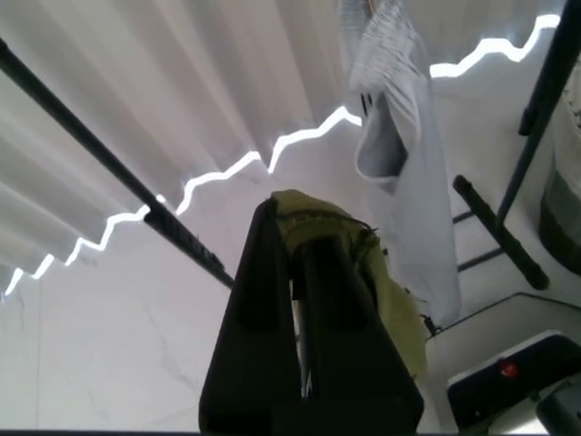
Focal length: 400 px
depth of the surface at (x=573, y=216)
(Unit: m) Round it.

Around 0.97 meters.

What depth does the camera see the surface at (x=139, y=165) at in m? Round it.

Around 1.39 meters.

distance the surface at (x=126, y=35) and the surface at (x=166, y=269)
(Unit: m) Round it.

Around 0.82 meters.

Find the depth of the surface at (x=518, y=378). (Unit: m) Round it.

Around 0.84 meters.

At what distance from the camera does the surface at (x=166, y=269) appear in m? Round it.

Around 1.46 meters.

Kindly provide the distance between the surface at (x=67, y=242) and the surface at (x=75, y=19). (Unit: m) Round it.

Around 0.93 meters.

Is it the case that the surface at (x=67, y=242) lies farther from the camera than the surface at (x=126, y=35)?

Yes.

